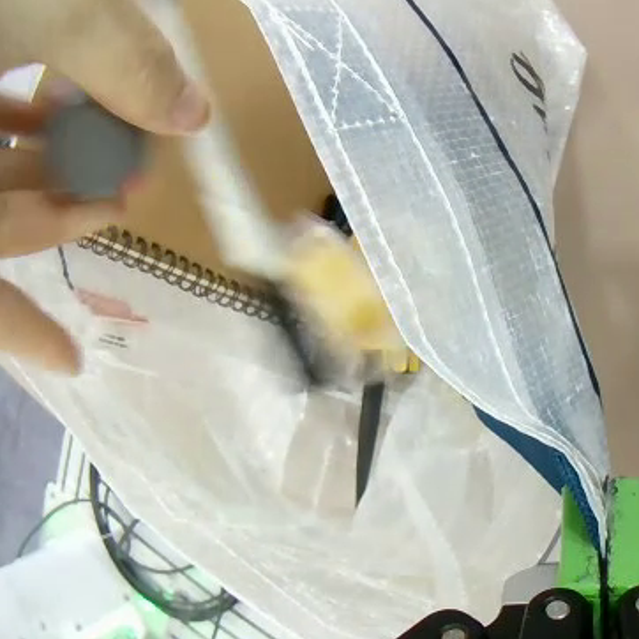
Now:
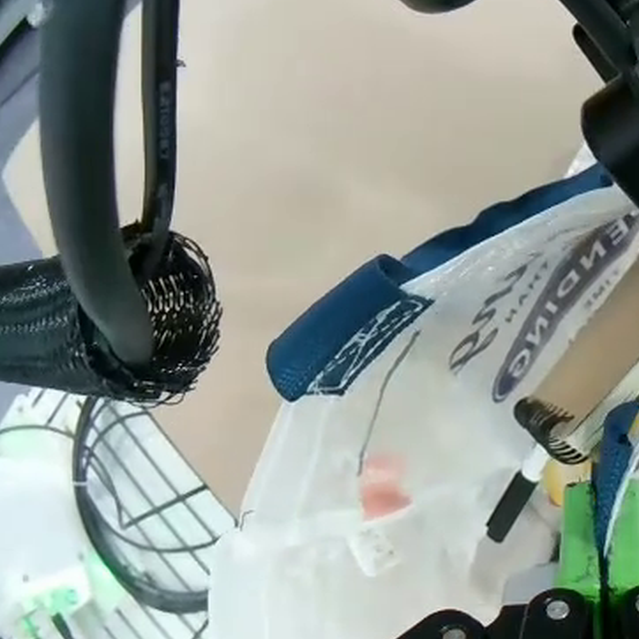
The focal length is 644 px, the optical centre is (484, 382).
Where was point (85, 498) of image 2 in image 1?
[113, 546]
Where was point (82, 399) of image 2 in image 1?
[91, 468]
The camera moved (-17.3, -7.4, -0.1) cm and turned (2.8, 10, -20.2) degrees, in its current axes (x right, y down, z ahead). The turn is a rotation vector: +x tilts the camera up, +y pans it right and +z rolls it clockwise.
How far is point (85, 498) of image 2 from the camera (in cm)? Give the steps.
Same point in image 1: (113, 546)
Lens distortion: too large to triangulate
Estimated depth ≈ 54.6 cm
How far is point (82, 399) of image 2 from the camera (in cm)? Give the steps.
Same point in image 1: (91, 468)
Lens distortion: too large to triangulate
Estimated depth ≈ 57.3 cm
